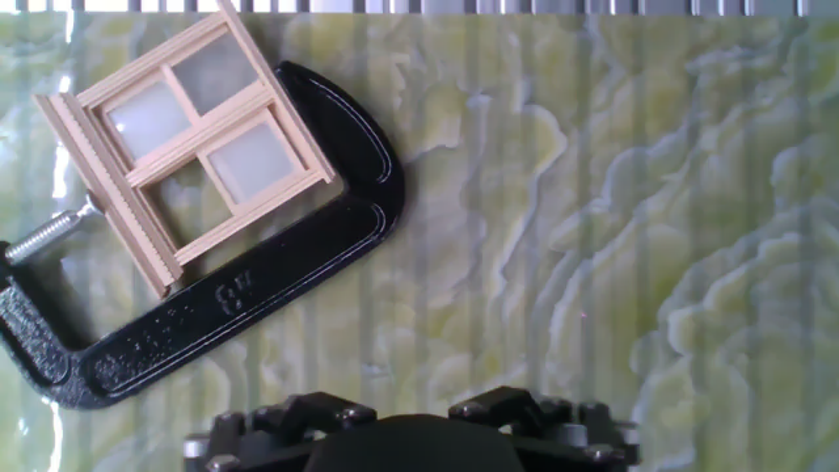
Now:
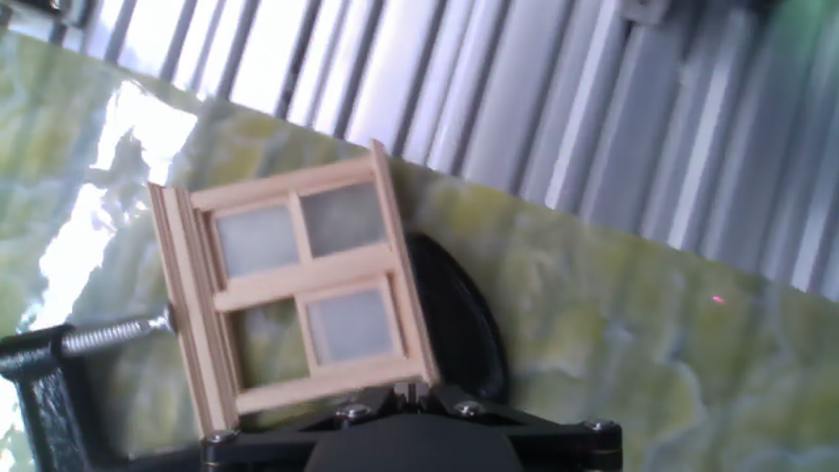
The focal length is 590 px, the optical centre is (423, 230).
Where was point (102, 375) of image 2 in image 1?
[55, 281]
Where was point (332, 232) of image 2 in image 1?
[212, 93]
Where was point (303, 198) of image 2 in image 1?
[175, 68]
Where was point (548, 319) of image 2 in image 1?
[419, 107]
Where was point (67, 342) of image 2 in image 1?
[10, 254]
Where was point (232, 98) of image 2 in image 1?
[88, 8]
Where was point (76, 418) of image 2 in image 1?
[41, 316]
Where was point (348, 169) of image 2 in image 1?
[203, 27]
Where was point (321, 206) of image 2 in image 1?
[194, 72]
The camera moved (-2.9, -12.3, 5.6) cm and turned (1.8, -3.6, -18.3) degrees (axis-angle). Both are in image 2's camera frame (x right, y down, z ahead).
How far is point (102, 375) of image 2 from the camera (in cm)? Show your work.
Same point in image 1: (55, 281)
Lens distortion: small
Corrected for the turn = (55, 281) rotated by (-1.8, 3.6, 18.3) degrees = (104, 189)
Disparity in y = 189 - 375 = -186 px
Pixels from centre = 189 - 230 = -41 px
Depth = (focal length × move down - pixels from centre × move ahead) / disparity = (590 × (-12.3) - (-41) × 5.6) / (-186) = (-7257 - (-229.6)) / (-186) = -7027.4 / (-186) = 37.8 cm
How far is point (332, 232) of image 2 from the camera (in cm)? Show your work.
Same point in image 1: (212, 93)
Lens distortion: small
Corrected for the turn = (212, 93) rotated by (-1.8, 3.6, 18.3) degrees = (303, 62)
Disparity in y = 62 - 232 = -170 px
Pixels from centre = 62 - 230 = -168 px
Depth = (focal length × move down - pixels from centre × move ahead) / disparity = (590 × (-12.3) - (-168) × 5.6) / (-170) = (-7257 - (-940.8)) / (-170) = -6316.2 / (-170) = 37.2 cm
